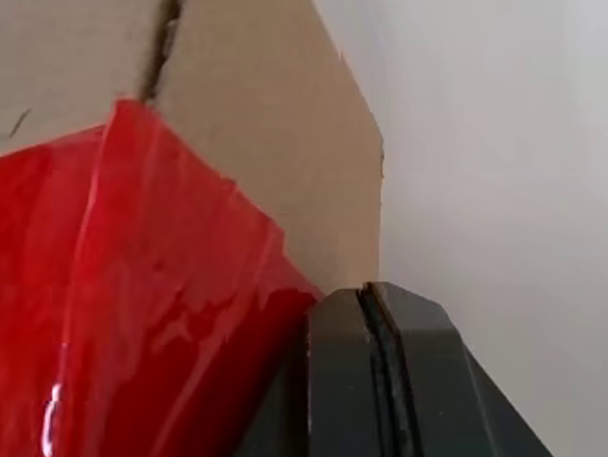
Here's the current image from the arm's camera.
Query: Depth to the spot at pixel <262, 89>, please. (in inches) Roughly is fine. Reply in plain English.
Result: From the lens, the spot at pixel <262, 89> is about 4 in away.
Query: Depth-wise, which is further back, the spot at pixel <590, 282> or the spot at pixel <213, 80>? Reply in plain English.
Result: Depth comparison of the spot at pixel <590, 282> and the spot at pixel <213, 80>: the farther is the spot at pixel <590, 282>.
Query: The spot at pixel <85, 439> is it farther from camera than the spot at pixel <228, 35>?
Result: No.
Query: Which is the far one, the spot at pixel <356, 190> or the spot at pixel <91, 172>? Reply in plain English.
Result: Given the spot at pixel <356, 190> and the spot at pixel <91, 172>, the farther one from the lens is the spot at pixel <356, 190>.
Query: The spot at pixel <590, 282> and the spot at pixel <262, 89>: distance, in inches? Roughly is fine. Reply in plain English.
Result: A string stretched from the spot at pixel <590, 282> to the spot at pixel <262, 89> would measure 4 in.
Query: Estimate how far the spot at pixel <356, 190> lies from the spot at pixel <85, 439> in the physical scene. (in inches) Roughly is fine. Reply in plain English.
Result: distance from the spot at pixel <85, 439> to the spot at pixel <356, 190> is roughly 3 in
